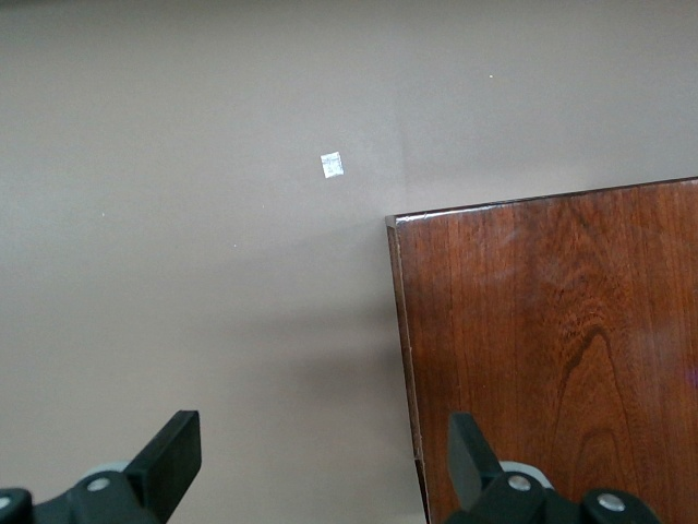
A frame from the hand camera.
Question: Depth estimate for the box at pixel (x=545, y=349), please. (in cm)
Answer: Around 35.3 centimetres.

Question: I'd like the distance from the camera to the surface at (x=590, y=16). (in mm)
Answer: Around 520 millimetres.

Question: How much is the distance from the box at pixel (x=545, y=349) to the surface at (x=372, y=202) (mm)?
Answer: Around 284 millimetres.

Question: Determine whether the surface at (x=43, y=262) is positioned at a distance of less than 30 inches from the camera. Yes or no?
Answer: Yes.

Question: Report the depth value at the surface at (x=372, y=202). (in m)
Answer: Around 0.550 metres.

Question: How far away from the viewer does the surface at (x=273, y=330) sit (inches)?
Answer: Around 22.4 inches.

